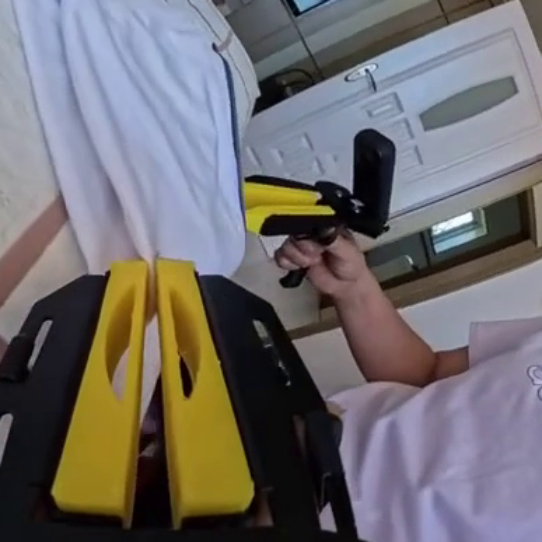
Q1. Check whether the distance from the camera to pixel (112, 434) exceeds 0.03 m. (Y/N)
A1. Y

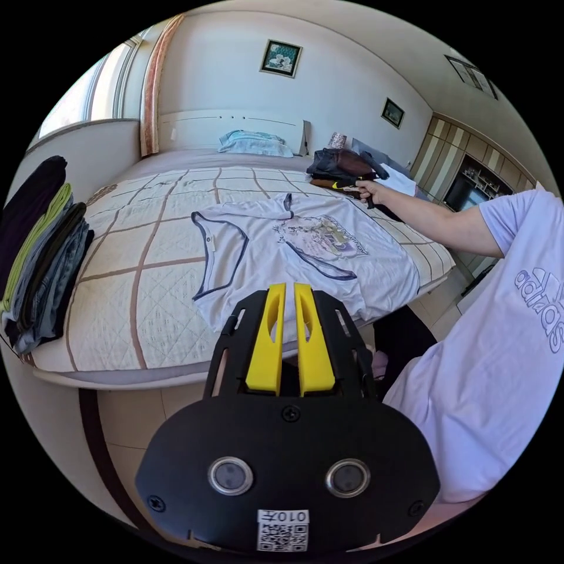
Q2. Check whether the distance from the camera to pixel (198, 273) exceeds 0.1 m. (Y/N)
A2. Y

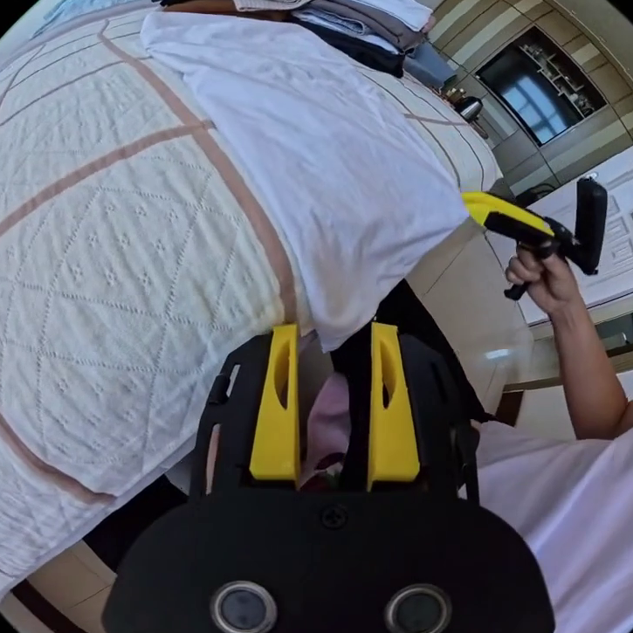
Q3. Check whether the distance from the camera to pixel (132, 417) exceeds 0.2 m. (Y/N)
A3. N

